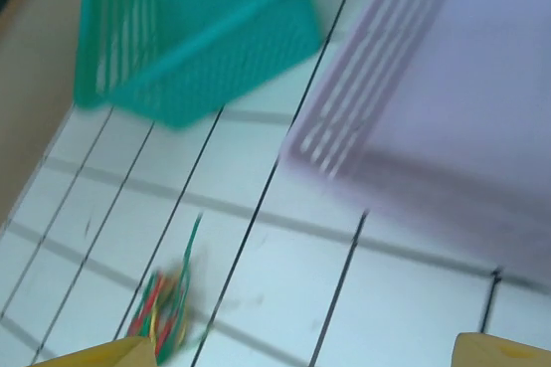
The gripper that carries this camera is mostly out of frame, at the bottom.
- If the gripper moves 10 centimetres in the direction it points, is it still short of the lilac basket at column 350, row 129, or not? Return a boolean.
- True
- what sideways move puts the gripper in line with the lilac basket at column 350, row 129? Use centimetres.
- 4.1 centimetres to the right
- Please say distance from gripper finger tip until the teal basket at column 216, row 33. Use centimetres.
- 28.6 centimetres
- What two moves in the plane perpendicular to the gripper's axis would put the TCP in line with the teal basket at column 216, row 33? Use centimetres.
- 6.5 centimetres to the left, then 6.0 centimetres up
